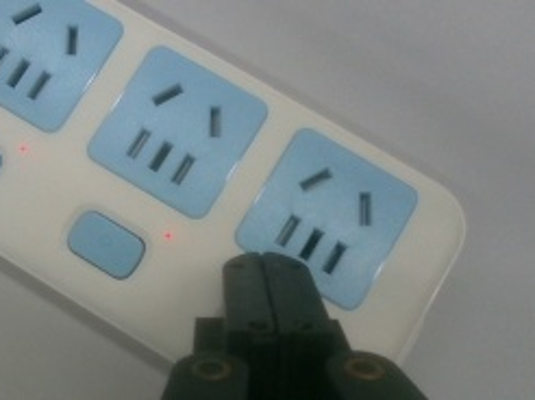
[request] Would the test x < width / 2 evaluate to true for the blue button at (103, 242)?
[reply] Yes
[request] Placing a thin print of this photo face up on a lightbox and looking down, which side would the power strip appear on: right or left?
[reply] Left
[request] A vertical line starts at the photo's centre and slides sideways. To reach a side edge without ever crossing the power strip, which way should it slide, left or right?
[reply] Right
